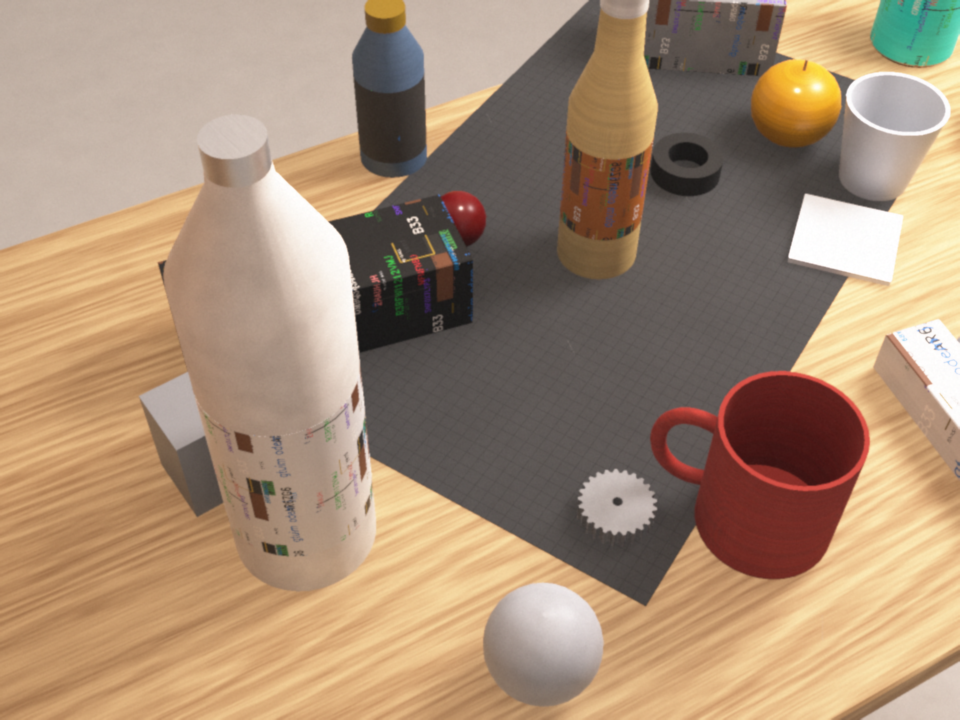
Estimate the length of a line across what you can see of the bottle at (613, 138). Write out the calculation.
True span ≈ 5.8 cm
Edge pixels: (566, 135), (652, 142)
Span in the image = √((652 − 566)² + (142 − 135)²) = 86 px
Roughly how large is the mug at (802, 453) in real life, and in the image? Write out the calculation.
True span ≈ 11.9 cm
Edge pixels: (695, 515), (864, 418)
Span in the image = √((864 − 695)² + (515 − 418)²) = 195 px
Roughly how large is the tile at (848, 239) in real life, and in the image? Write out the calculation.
True span ≈ 7.5 cm
Edge pixels: (796, 227), (895, 250)
Span in the image = √((895 − 796)² + (250 − 227)²) = 102 px
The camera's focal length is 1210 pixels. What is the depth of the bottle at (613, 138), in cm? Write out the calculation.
Depth = focal length × true span ÷ span in the image = 1210 × 5.8 ÷ 86 = 81.6 cm
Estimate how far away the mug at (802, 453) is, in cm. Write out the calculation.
Depth = focal length × true span ÷ span in the image = 1210 × 11.9 ÷ 195 = 73.8 cm
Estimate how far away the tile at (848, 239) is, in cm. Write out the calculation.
Depth = focal length × true span ÷ span in the image = 1210 × 7.5 ÷ 102 = 89.0 cm
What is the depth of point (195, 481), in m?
0.73
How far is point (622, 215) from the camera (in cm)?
85.2
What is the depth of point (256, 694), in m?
0.68
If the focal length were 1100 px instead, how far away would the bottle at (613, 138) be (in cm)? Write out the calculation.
Depth = focal length × true span ÷ span in the image = 1100 × 5.8 ÷ 86 = 74.2 cm
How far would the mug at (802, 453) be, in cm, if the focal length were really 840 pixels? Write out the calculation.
Depth = focal length × true span ÷ span in the image = 840 × 11.9 ÷ 195 = 51.3 cm
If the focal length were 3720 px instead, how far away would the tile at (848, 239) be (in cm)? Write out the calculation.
Depth = focal length × true span ÷ span in the image = 3720 × 7.5 ÷ 102 = 273.5 cm
